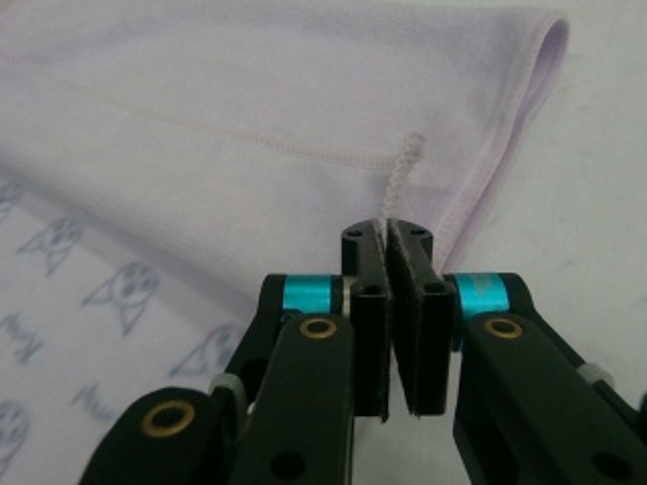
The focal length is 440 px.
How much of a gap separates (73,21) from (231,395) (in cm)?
34.6

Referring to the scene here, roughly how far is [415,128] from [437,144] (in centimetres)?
1.3

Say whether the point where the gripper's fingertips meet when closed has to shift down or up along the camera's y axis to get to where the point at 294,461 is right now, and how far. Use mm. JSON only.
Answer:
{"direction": "down", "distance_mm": 17}

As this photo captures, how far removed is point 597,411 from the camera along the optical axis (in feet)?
0.168

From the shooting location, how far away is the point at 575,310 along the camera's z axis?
0.125 m

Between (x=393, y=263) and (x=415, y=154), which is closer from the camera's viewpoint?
(x=393, y=263)

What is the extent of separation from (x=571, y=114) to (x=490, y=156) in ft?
0.139

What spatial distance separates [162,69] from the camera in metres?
0.242

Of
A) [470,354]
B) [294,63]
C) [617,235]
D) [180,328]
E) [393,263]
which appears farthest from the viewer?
[294,63]

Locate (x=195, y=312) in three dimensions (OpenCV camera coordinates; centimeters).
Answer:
(-4.5, 2.5, 15.6)

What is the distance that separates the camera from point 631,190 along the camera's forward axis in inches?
5.53

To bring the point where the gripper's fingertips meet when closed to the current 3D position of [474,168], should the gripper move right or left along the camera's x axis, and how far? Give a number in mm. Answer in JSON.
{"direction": "right", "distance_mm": 39}

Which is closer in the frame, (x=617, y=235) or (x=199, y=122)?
(x=617, y=235)

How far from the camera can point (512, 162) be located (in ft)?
0.518

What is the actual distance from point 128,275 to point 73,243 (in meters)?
0.038

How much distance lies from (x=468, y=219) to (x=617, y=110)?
77mm

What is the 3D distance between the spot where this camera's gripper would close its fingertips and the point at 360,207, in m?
0.044

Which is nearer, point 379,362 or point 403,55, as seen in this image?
point 379,362

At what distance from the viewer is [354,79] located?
7.67 inches

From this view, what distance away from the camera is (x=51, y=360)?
160mm

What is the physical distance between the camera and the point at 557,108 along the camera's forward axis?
0.548ft

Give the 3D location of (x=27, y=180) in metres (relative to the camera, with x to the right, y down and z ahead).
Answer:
(-0.148, -0.031, 0.223)

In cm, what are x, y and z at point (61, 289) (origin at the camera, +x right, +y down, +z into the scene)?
(-10.5, 1.9, 17.8)

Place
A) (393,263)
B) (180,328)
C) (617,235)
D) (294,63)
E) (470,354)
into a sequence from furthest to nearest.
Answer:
(294,63) > (180,328) > (617,235) > (393,263) > (470,354)

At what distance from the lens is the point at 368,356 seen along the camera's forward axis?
7.9 centimetres

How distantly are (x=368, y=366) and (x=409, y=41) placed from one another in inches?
6.52

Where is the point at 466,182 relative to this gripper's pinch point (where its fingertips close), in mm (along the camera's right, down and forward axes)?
(35, -26, 31)
